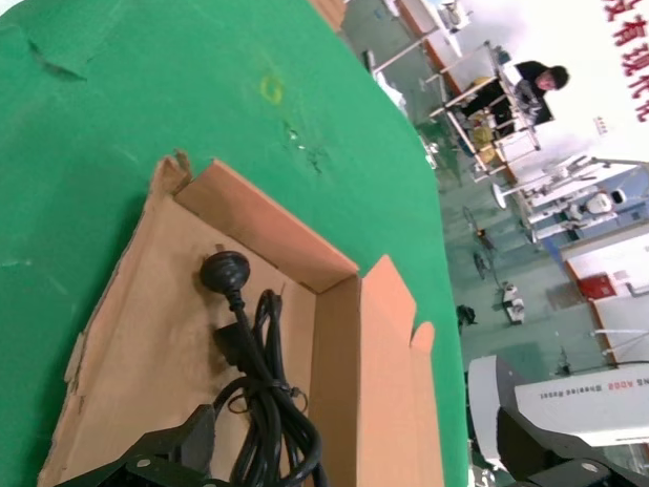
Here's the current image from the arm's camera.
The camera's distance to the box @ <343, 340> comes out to 36.7 cm.
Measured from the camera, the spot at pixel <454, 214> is 358.1 cm away.
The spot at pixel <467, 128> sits 438.7 cm from the camera.
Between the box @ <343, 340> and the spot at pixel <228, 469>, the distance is 14.1 cm.
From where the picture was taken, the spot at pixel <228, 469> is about 27.3 cm away.
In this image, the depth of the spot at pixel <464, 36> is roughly 432.7 cm.
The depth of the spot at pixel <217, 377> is 29.3 cm.
